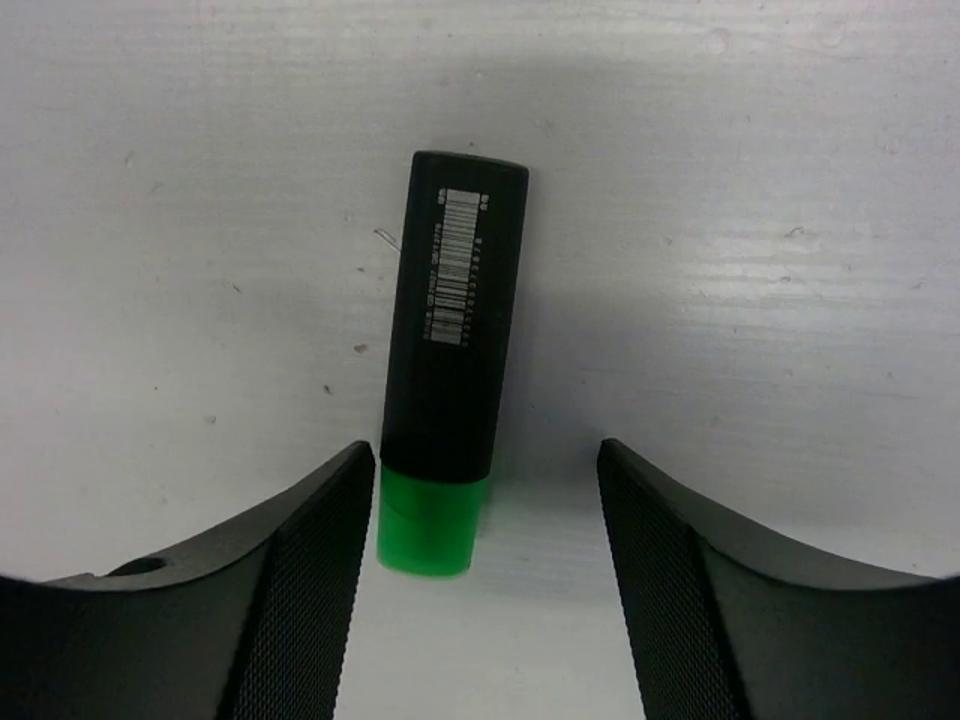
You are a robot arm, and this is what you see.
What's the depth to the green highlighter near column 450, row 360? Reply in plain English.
Its depth is about 4.9 inches.
